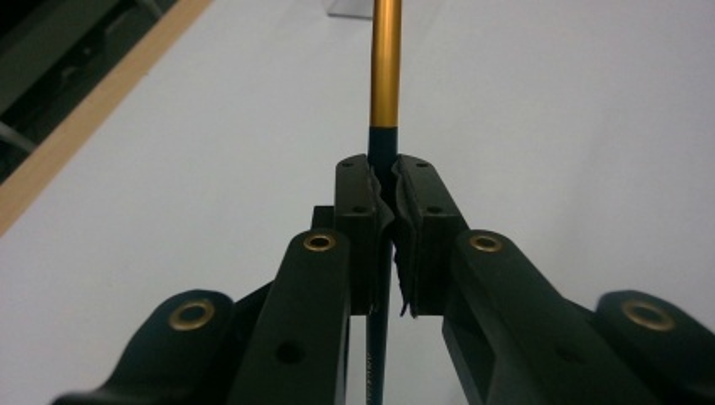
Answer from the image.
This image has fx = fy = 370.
the spot at x=102, y=71 depth value: 171.8 centimetres.
depth of the spot at x=540, y=156: 21.5 centimetres.
sensor-to-spot at x=157, y=253 distance: 25.0 centimetres.
camera-to-spot at x=253, y=51 distance: 34.4 centimetres.
the spot at x=262, y=93/the spot at x=697, y=260 closer to camera: The spot at x=697, y=260.
